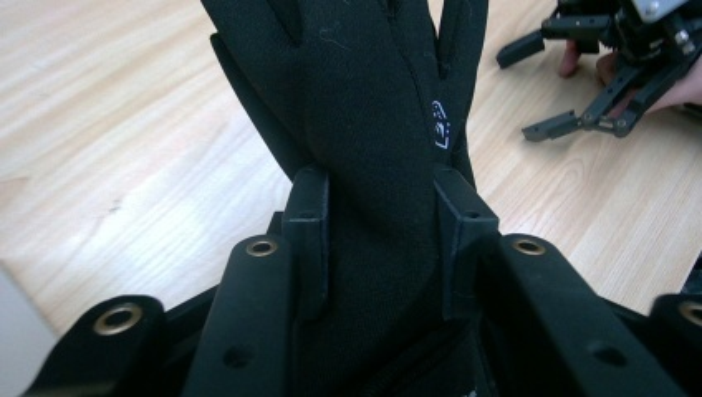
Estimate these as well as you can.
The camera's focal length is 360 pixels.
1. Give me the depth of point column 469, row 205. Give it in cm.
8.7 cm
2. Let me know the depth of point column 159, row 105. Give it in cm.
29.4 cm
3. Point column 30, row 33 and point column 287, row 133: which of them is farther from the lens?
point column 30, row 33
